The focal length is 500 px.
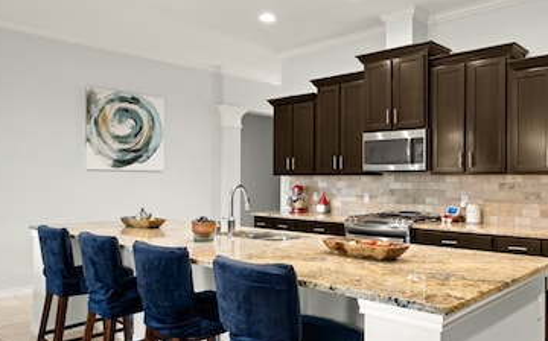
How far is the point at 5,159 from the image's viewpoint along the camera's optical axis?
5.85 meters

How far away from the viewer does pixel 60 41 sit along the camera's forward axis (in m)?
6.31

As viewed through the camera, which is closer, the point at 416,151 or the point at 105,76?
the point at 416,151

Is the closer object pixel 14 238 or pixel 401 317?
pixel 401 317

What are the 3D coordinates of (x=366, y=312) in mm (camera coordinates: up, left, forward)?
(-493, -322, 1680)

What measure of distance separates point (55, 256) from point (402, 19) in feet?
12.2

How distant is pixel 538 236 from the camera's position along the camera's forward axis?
3507 millimetres

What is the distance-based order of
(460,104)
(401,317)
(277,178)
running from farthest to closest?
1. (277,178)
2. (460,104)
3. (401,317)

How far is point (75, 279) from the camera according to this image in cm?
357

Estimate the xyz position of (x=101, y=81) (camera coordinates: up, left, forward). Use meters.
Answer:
(1.10, 2.12, 6.63)

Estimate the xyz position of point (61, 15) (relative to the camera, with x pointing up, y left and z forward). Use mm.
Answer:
(1593, 2174, 5617)

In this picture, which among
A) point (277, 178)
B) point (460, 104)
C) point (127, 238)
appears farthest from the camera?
point (277, 178)

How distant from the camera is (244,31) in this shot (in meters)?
5.88

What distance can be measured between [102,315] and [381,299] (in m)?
2.00

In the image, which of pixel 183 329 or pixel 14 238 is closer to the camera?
pixel 183 329

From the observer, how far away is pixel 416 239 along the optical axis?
168 inches

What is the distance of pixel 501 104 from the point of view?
13.3 ft

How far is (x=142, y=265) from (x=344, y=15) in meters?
3.61

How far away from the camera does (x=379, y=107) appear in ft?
16.0

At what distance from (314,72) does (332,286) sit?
189 inches

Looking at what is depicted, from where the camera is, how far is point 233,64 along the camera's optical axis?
25.0ft

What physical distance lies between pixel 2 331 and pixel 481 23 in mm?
5091

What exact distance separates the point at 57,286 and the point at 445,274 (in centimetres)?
272
